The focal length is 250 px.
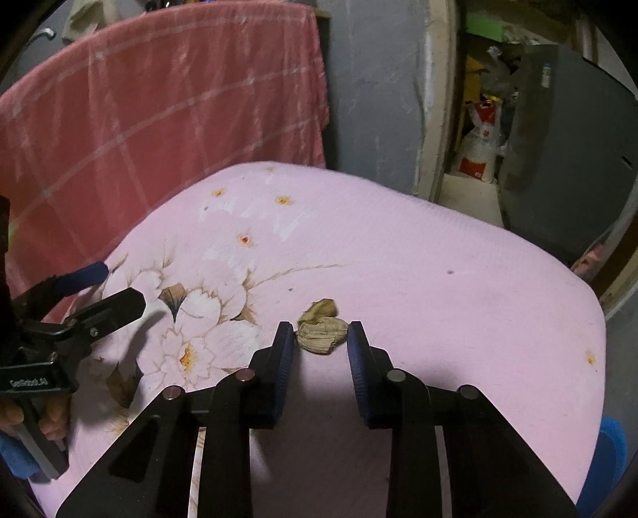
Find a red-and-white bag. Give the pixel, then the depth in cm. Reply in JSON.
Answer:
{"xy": [479, 148], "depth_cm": 100.4}

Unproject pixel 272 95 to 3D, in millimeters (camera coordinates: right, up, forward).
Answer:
(-71, 274, 321)

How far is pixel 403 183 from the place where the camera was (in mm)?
554

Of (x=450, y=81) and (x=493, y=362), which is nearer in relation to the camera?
(x=493, y=362)

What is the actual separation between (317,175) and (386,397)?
0.686 feet

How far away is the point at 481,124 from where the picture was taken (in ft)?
2.991

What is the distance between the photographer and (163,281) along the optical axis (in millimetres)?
154

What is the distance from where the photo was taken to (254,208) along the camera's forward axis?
19.9 centimetres

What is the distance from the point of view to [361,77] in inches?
15.96

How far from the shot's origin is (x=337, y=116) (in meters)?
0.508

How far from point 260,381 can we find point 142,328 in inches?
4.15

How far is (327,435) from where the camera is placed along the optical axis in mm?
91

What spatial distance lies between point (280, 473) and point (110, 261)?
0.234m

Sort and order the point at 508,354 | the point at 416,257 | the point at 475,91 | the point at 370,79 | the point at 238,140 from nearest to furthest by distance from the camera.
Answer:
1. the point at 508,354
2. the point at 416,257
3. the point at 238,140
4. the point at 370,79
5. the point at 475,91

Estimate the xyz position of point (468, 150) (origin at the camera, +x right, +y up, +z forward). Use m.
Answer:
(0.843, 0.640, 1.057)

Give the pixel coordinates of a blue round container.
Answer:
(610, 450)

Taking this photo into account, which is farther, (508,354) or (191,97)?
(191,97)

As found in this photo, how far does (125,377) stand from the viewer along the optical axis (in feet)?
0.336

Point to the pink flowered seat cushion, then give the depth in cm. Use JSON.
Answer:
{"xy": [439, 279], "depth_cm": 14.0}

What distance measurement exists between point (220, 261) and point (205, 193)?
0.100m
